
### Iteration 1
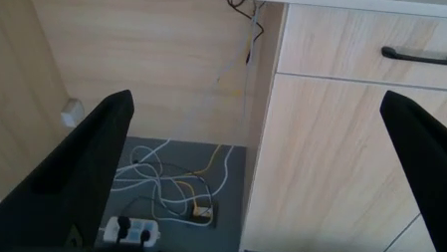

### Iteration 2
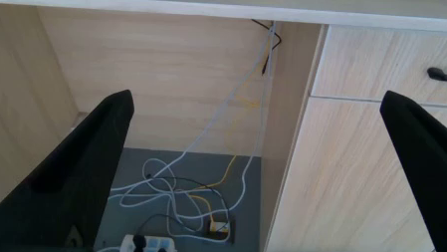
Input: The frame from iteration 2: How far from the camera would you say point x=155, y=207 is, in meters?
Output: 1.276 m
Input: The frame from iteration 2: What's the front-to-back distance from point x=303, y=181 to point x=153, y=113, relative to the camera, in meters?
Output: 0.583 m
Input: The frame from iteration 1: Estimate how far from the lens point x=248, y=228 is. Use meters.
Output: 0.991 m
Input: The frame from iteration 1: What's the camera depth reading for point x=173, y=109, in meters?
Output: 1.329 m
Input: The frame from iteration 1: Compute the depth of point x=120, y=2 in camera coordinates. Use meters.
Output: 1.007 m
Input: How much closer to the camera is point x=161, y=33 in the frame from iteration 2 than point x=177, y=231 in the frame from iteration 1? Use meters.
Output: 0.207 m
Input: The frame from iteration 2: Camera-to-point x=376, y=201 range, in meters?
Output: 0.731 m
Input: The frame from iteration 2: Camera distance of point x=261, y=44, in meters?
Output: 1.002 m
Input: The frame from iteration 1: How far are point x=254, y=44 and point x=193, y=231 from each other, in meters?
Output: 0.695 m
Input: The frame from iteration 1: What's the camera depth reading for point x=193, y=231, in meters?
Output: 1.212 m
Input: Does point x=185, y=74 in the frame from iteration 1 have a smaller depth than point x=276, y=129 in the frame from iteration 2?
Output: no
